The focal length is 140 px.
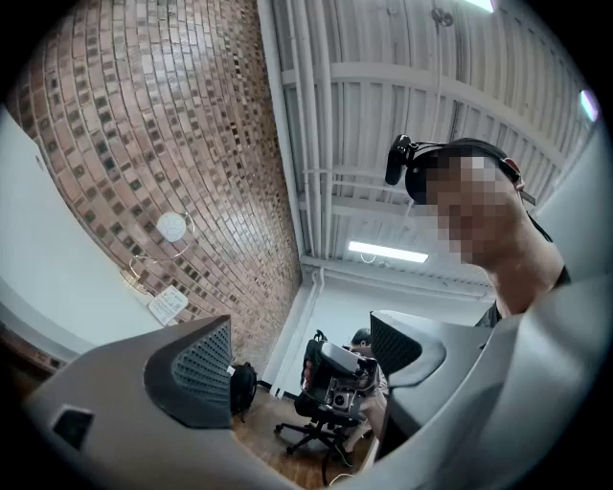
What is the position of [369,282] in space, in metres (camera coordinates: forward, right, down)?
(2.736, 1.375, 0.862)

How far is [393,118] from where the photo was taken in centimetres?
120.0

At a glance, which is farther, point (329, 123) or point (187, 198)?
point (329, 123)

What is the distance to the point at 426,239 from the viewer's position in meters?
2.06

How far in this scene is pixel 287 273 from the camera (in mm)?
2345

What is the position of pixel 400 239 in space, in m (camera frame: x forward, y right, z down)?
(2.293, 1.769, -0.019)

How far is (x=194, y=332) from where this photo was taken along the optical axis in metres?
0.06

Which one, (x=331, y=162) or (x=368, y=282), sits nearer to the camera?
(x=331, y=162)

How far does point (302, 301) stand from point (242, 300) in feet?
6.26

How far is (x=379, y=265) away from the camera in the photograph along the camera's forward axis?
2869 millimetres

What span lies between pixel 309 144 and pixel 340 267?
7.461ft

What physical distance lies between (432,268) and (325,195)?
274.7 cm

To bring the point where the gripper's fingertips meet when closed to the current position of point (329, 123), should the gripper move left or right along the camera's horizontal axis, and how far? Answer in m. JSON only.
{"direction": "right", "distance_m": 0.261}

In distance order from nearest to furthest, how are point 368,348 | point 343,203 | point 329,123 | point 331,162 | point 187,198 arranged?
point 368,348
point 187,198
point 329,123
point 331,162
point 343,203

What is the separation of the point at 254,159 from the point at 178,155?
0.65 meters

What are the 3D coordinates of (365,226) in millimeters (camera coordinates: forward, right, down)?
(2404, 1111, -255)

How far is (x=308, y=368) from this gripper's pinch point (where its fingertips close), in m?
0.17

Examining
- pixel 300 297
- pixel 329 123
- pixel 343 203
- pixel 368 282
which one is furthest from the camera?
pixel 300 297

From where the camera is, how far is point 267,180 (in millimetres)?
1332

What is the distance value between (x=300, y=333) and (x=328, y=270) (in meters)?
1.35

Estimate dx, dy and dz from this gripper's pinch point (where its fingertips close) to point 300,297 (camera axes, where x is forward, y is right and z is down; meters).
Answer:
(2.948, -0.046, 1.193)

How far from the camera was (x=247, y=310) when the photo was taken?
1406mm

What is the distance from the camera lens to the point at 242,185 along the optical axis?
3.413 feet

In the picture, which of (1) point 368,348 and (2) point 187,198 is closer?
(1) point 368,348

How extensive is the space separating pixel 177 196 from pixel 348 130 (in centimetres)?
190.3

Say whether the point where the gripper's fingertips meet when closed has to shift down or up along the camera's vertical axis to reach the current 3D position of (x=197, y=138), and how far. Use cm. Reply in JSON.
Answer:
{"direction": "up", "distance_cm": 62.6}

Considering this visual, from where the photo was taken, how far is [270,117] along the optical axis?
1.11m
